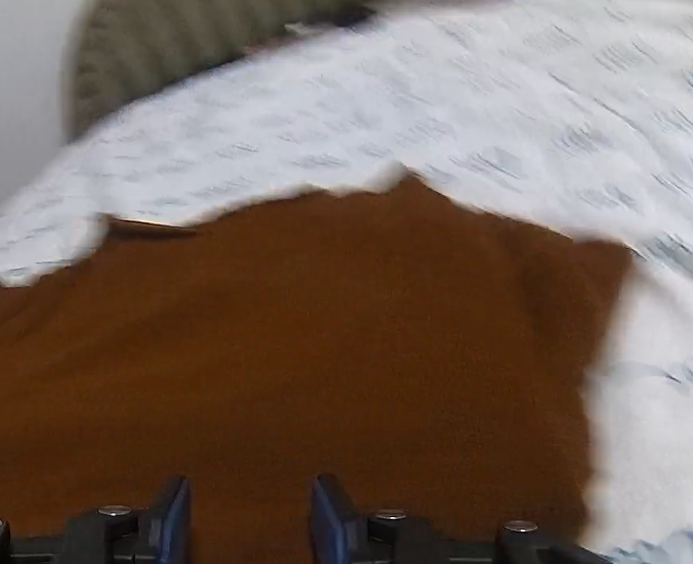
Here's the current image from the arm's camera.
Measured from the camera, the closer of point column 652, row 498 and point column 172, row 335 is point column 652, row 498.
In this image, the depth of point column 606, row 145 is roughly 0.325 metres.
The depth of point column 626, row 221 is 0.264 metres.
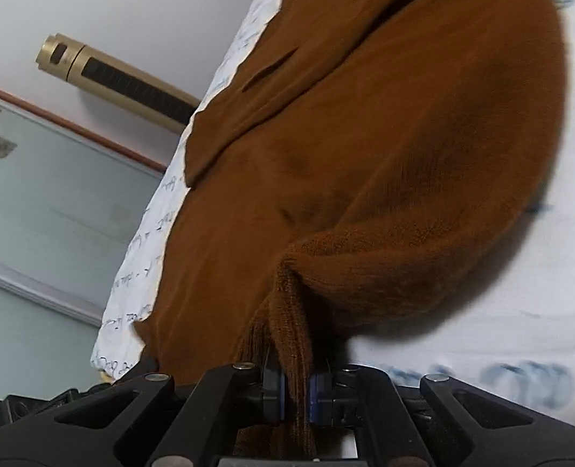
Measured from the camera, the closer of point column 44, row 32 and point column 416, row 166 is point column 416, row 166.
In this image, the depth of point column 493, row 55 is roughly 0.124 metres.
The depth of point column 62, row 151 is 1.199 metres.
